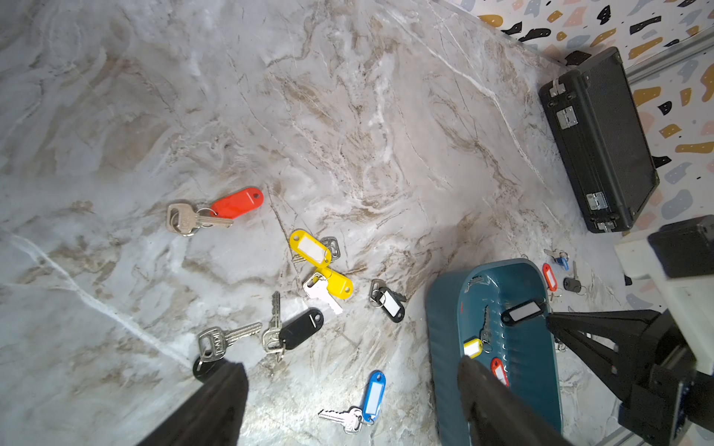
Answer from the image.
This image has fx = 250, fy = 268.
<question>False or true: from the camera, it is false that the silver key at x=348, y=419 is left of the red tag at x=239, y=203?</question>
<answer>true</answer>
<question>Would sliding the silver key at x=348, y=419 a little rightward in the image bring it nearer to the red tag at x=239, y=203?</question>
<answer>no</answer>
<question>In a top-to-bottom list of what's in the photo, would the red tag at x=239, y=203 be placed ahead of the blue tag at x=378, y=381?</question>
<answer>yes</answer>
